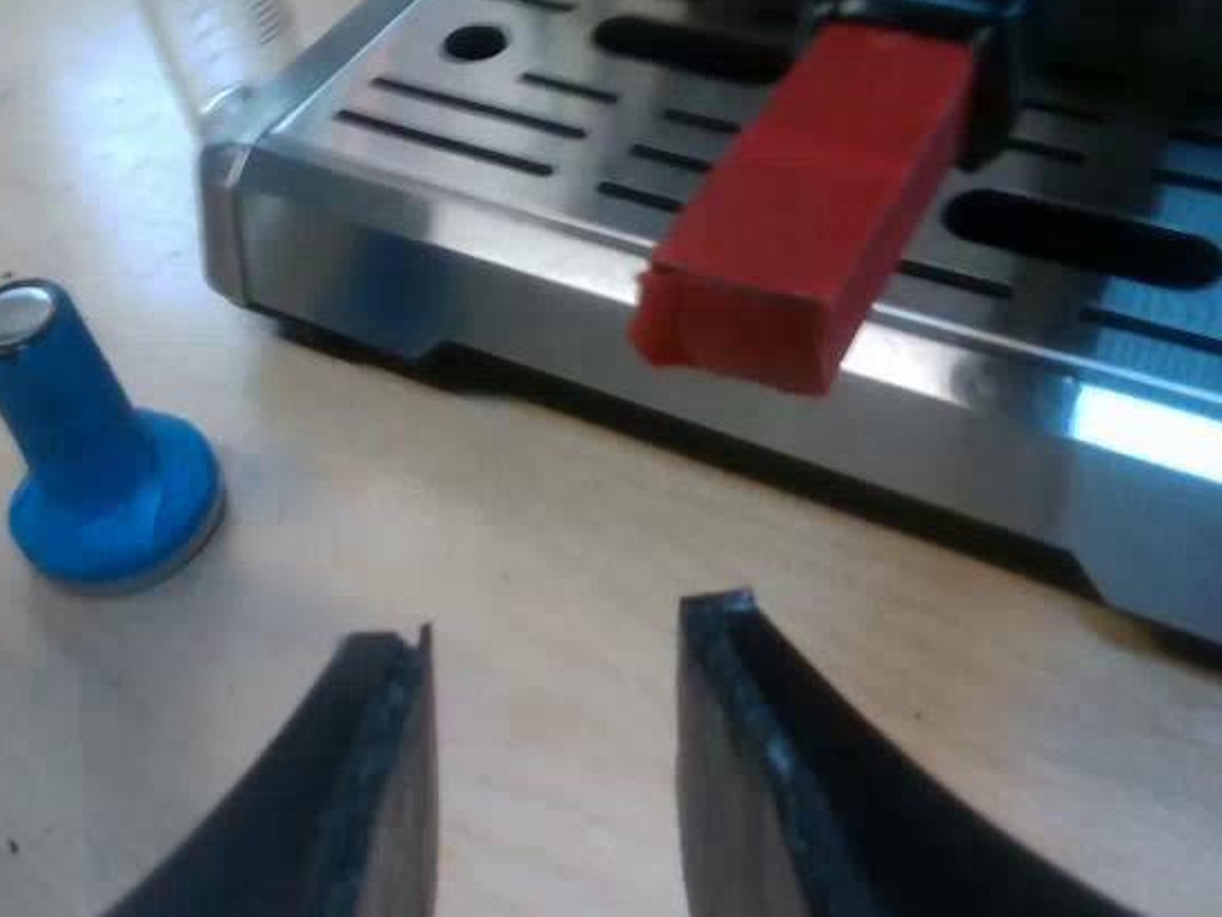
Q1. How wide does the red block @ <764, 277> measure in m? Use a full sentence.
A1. From the image, the width of the red block @ <764, 277> is estimated at 0.022 meters.

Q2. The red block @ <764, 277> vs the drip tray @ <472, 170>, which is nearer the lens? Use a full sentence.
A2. From the camera's viewpoint, the closer of the red block @ <764, 277> and the drip tray @ <472, 170> is the red block.

